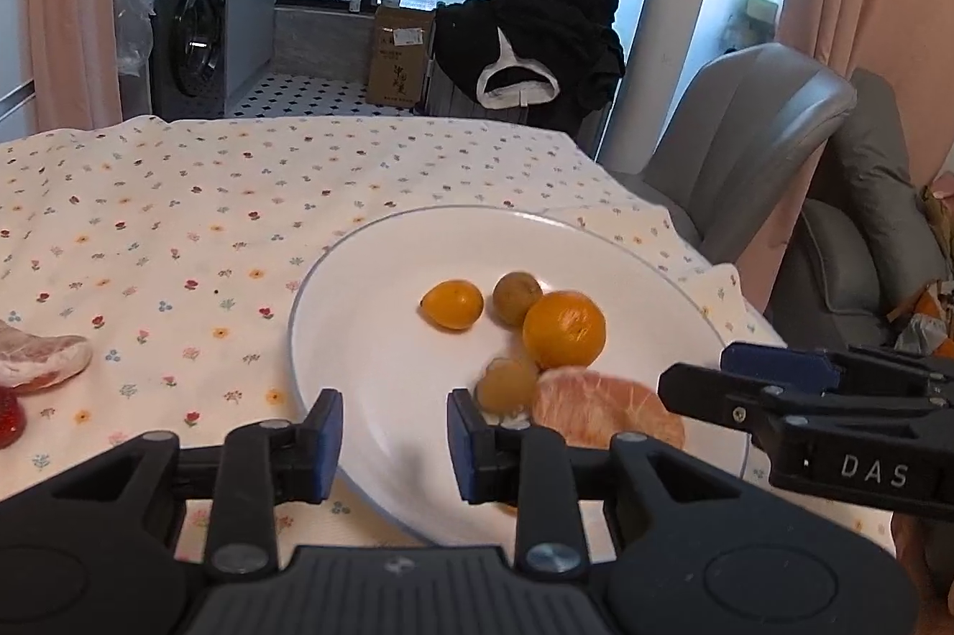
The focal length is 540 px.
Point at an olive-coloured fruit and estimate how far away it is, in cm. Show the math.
Location: (516, 289)
Edge pixels: (499, 319), (530, 274)
Span in pixels = √((530 − 499)² + (319 − 274)²) = 55 px
Physical span ≈ 2.7 cm
Distance = focal length × physical span / span in pixels = 540 × 2.7 / 55 = 26.5 cm
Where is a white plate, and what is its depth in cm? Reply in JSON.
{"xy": [360, 335], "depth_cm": 23.1}
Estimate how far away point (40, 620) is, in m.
0.041
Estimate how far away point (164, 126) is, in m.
0.394
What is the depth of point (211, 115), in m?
1.869
